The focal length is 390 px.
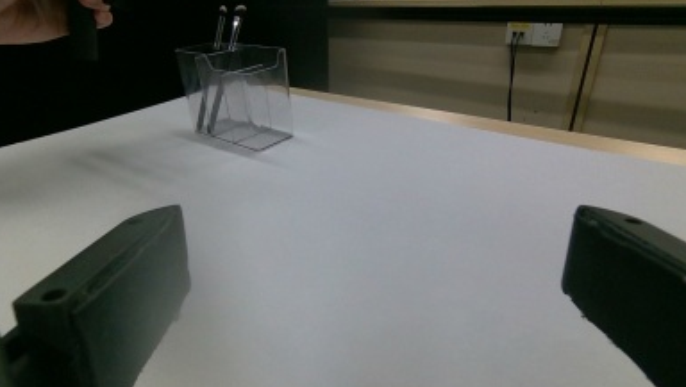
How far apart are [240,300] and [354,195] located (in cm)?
14.0

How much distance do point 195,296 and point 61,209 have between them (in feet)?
0.63

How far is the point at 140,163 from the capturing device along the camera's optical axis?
16.36 inches

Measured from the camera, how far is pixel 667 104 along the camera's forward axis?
4.048 feet

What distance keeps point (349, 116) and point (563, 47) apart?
1158 mm

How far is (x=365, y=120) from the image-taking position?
498mm

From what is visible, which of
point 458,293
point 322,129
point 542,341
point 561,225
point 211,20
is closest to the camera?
point 542,341

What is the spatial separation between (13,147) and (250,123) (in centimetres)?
32.4

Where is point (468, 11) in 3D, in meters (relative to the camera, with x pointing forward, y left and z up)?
(1.074, -0.349, 0.507)

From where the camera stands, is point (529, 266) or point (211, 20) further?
point (211, 20)

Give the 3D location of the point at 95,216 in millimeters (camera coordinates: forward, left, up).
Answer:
(324, 209, -20)

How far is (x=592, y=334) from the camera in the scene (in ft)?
0.65

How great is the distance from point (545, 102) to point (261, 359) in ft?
4.95

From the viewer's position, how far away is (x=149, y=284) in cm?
7.2

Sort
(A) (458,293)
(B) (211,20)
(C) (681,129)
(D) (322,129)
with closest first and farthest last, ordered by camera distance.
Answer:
(A) (458,293)
(D) (322,129)
(B) (211,20)
(C) (681,129)

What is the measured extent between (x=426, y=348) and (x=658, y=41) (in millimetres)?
1454

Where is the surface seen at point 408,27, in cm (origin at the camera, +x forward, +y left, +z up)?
(157.3, -26.4, 67.6)

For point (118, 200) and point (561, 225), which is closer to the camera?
point (561, 225)

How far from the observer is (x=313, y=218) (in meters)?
0.31

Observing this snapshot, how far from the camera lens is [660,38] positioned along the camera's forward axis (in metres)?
1.18

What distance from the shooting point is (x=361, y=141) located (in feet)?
1.43

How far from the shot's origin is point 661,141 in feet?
4.21

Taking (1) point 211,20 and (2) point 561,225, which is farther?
(1) point 211,20
